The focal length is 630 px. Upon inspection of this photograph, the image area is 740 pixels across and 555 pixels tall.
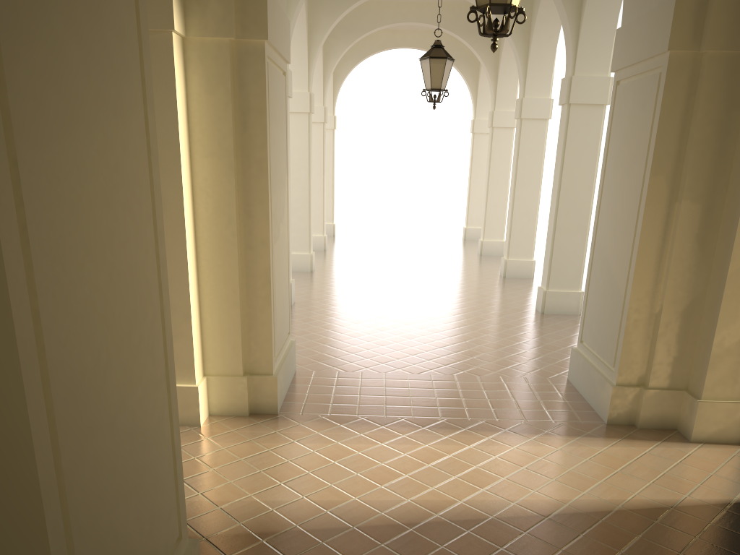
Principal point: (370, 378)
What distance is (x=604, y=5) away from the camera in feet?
32.5

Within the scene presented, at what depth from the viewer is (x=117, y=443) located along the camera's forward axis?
2.65 m

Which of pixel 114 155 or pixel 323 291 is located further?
pixel 323 291

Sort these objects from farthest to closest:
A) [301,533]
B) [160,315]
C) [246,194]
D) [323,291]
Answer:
1. [323,291]
2. [246,194]
3. [301,533]
4. [160,315]

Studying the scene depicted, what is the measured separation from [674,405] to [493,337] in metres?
3.76

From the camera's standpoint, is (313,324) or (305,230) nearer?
(313,324)

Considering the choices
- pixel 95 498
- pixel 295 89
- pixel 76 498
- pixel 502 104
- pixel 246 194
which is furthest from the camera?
pixel 502 104

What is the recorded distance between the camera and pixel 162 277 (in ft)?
10.3

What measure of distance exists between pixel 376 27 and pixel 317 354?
12296 mm

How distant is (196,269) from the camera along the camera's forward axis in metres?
6.20

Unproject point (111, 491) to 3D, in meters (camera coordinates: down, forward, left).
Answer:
(0.46, 2.61, 1.06)

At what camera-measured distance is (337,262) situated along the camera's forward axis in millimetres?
16809

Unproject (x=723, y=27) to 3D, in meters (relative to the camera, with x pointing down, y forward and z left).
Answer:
(-3.01, 5.43, -3.03)

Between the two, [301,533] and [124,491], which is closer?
[124,491]

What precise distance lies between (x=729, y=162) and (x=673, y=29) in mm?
1276

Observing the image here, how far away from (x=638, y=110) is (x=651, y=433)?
10.7 ft

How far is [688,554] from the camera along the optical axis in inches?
177

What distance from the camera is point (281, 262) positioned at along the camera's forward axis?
276 inches

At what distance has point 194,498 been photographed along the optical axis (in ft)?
16.5

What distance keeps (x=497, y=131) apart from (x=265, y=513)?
51.9 feet

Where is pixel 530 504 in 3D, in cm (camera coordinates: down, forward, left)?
(101, 510, -130)

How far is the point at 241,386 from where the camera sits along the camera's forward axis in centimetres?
658

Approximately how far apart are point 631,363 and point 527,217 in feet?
29.9
